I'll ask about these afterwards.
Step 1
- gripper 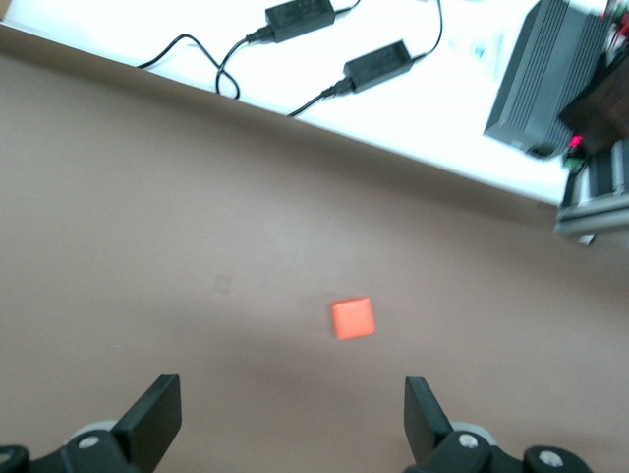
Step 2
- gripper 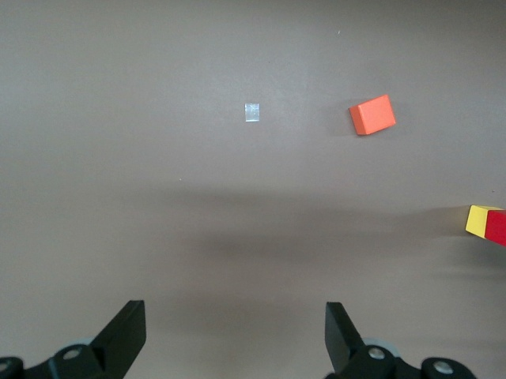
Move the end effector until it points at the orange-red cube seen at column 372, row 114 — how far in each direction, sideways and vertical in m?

You'd go 0.20 meters right and 0.16 meters up.

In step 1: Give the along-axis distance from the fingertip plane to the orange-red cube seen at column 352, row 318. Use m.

0.37 meters forward.

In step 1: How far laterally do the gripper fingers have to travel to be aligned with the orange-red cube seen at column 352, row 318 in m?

0.06 meters right to line up with the orange-red cube seen at column 352, row 318.

